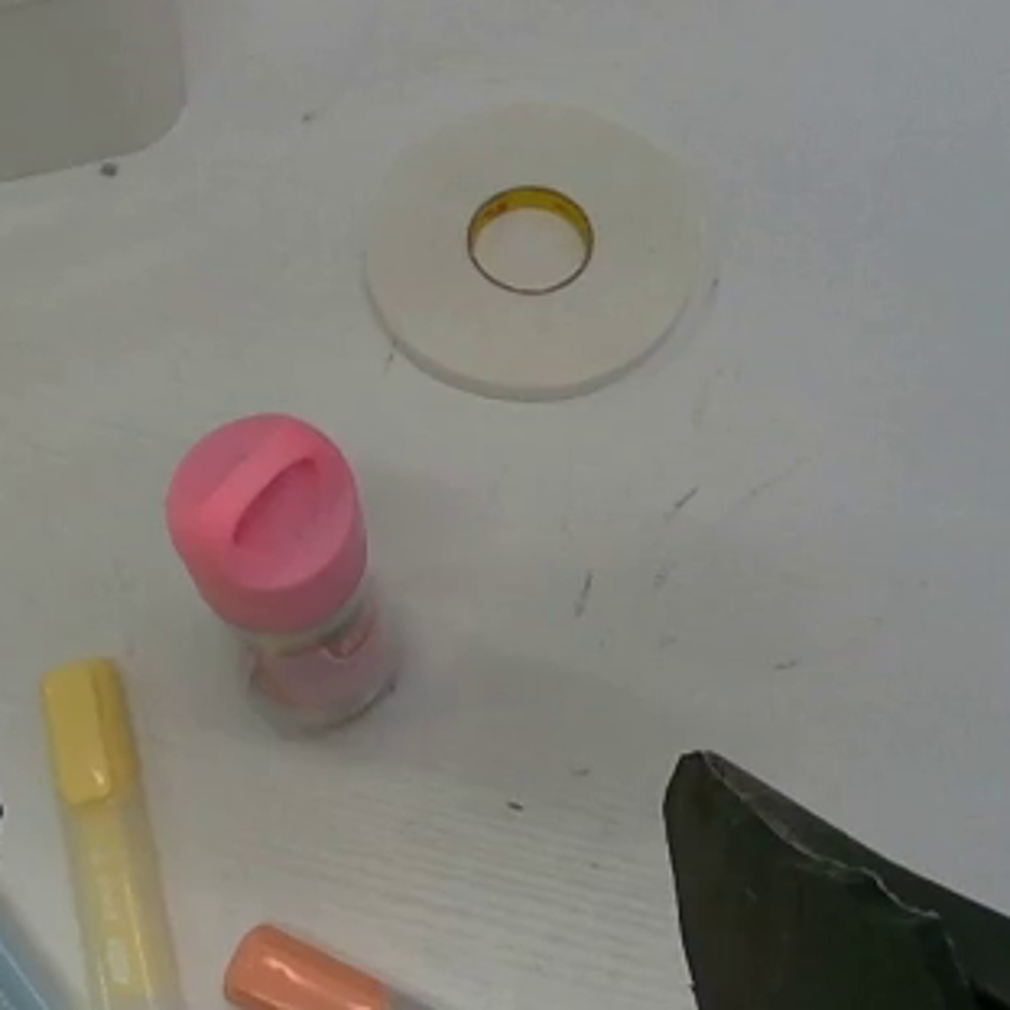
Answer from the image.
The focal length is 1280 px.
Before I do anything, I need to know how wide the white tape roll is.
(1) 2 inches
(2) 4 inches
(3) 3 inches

(2) 4 inches

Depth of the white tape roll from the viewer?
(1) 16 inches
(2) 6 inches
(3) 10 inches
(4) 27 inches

(1) 16 inches

